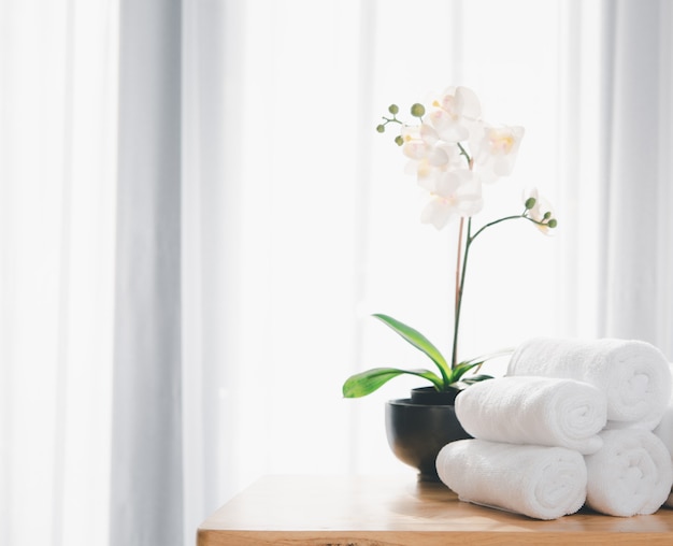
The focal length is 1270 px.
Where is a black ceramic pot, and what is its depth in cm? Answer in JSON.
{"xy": [423, 428], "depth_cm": 162.8}
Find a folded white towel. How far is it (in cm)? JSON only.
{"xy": [605, 372], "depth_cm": 144.3}
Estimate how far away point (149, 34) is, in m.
2.225
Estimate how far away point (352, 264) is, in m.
2.223
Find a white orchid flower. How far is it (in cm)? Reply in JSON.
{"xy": [428, 155], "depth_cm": 163.2}
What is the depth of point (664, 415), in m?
1.475
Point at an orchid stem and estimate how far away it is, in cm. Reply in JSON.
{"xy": [457, 292], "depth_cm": 169.9}
